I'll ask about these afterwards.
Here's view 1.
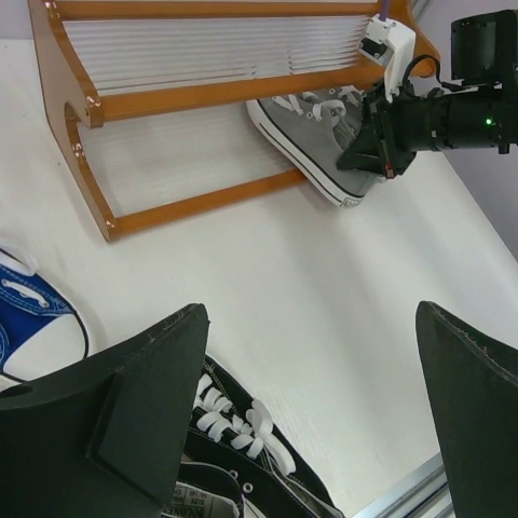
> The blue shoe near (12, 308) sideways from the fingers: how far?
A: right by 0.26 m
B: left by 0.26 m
B
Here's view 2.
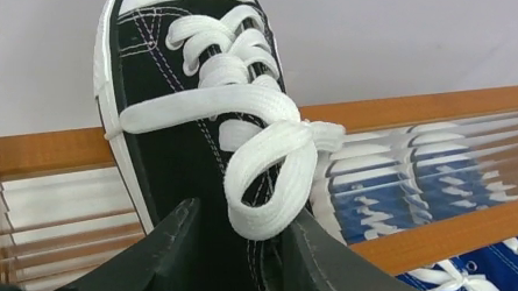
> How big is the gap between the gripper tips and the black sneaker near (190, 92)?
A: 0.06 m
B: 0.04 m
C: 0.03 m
B
